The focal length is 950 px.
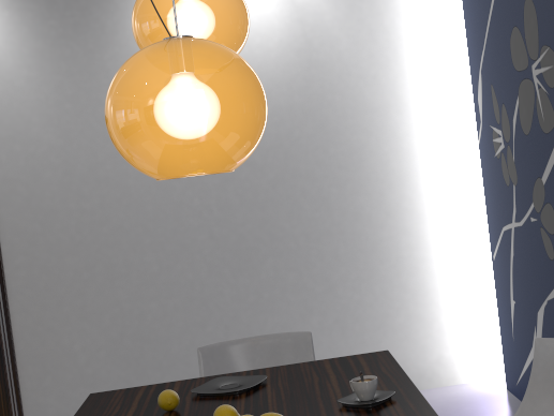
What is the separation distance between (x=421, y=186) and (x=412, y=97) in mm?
575

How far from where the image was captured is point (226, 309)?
6061mm

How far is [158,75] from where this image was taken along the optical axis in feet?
6.59

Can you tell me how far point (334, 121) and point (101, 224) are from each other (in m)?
1.58

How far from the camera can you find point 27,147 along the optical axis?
6.00 meters

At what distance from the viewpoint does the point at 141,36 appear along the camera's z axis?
2.88 metres

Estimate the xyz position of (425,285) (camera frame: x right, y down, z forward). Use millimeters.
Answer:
(962, 503, 6088)

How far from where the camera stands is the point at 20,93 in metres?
5.99

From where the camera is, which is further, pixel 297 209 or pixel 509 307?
pixel 297 209

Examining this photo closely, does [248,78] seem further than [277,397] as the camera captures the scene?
No

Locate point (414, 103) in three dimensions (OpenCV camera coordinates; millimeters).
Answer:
(879, -672, 6045)

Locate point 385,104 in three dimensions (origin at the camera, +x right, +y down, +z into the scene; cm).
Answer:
(69, -66, 604)

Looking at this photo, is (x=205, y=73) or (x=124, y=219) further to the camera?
(x=124, y=219)

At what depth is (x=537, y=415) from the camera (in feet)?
10.8

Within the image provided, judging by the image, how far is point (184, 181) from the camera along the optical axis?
603cm

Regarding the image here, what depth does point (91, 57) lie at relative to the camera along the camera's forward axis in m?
5.99

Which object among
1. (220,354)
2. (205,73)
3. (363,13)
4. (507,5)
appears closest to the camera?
(205,73)

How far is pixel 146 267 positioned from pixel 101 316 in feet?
1.34

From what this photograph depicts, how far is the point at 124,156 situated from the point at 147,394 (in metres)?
1.57

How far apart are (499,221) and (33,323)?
2908 millimetres

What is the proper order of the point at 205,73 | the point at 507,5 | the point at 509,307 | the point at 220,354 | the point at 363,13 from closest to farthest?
the point at 205,73
the point at 220,354
the point at 507,5
the point at 509,307
the point at 363,13

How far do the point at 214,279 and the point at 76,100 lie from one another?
54.7 inches

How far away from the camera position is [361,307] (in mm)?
6084
